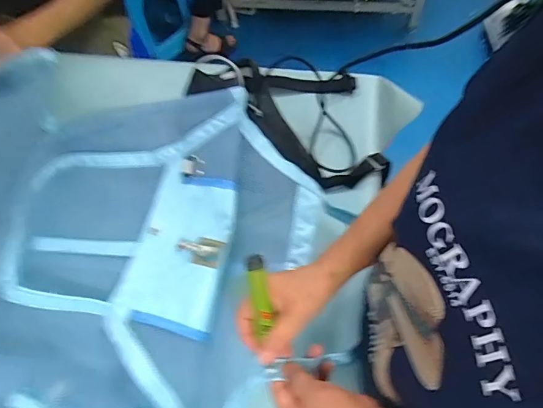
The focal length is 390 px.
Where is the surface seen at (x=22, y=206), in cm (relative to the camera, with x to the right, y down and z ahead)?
(-35.0, 0.4, 56.8)

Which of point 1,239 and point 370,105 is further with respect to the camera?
point 370,105

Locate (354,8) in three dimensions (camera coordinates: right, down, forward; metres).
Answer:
(0.365, -0.849, 1.669)

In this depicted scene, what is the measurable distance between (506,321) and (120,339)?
16.34 inches

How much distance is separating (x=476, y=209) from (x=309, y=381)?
8.40 inches

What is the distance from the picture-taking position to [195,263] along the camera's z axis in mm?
492

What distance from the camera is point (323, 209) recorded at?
1.621 ft

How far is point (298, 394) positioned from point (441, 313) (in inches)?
7.03

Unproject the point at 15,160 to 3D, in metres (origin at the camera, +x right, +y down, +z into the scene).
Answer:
(-0.381, -0.065, 0.603)

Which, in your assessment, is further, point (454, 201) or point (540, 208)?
point (454, 201)

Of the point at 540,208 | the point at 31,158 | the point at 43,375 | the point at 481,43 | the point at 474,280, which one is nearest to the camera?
the point at 540,208

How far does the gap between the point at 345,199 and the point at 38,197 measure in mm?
445

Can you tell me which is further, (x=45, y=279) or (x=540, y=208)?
(x=45, y=279)

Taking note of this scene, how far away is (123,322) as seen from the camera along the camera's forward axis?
473 millimetres

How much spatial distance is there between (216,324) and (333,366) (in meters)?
0.156

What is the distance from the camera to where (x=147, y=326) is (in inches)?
18.58

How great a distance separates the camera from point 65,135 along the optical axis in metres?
0.595

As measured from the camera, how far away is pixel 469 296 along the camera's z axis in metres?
0.221

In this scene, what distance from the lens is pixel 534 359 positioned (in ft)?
0.605

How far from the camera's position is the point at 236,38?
1.767 meters

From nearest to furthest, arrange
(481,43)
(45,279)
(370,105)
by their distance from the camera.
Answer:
1. (45,279)
2. (370,105)
3. (481,43)

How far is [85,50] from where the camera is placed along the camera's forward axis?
929 mm

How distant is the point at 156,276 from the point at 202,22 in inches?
54.14
